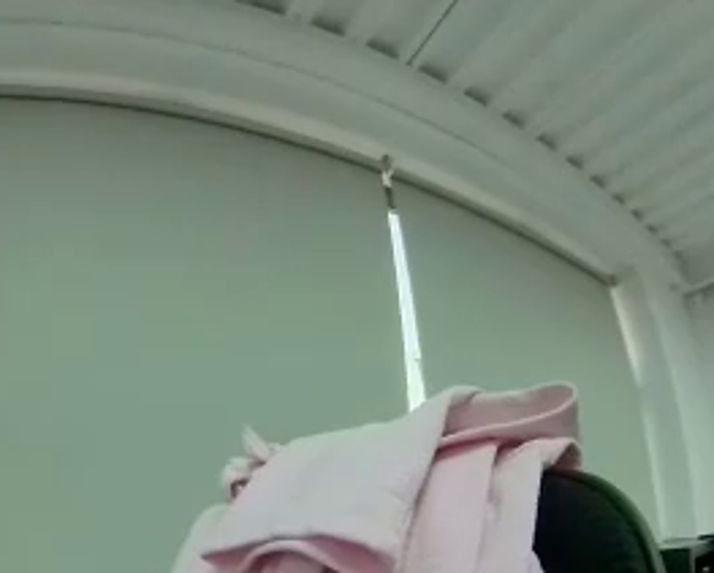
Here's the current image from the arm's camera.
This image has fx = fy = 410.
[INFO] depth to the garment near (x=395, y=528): 5 in.
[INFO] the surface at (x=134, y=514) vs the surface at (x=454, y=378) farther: The surface at (x=454, y=378).
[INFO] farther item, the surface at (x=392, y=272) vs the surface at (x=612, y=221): The surface at (x=612, y=221).
